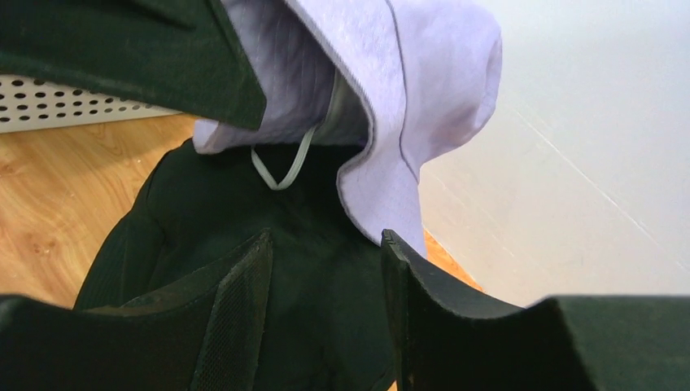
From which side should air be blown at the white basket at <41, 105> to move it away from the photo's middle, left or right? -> Right.
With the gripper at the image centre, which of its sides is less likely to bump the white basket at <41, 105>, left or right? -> Right.
